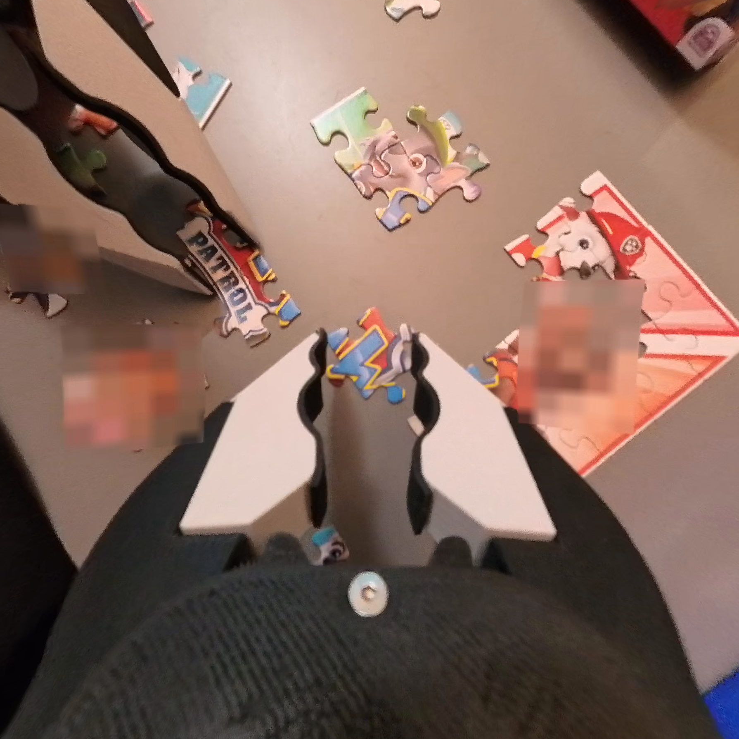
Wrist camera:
How much depth separates the surface at x=469, y=422 from the surface at x=339, y=512? Tell me briefly.
Roughly 85 millimeters.
how far away is the surface at x=379, y=400 from the camera in this shot
Tell me briefly.
Its depth is about 175 millimeters.
Please tell me the depth of the surface at x=652, y=415 as seen from the camera. Tell me briefly.
The surface at x=652, y=415 sits about 170 millimeters away.
how far away is the surface at x=416, y=152 from the camera in this shot
Tell me briefly.
182 millimeters.
How far is the surface at x=506, y=277 from me, looking through this camera? Tell me briefly.
It's roughly 177 millimeters from the lens.
Find the distance between the surface at x=12, y=365 and the camera. Tell me briefly.
Roughly 180 millimeters.
how far is it the surface at x=12, y=365 to the surface at x=469, y=422
Tell me briefly.
It comes to 239 millimeters.
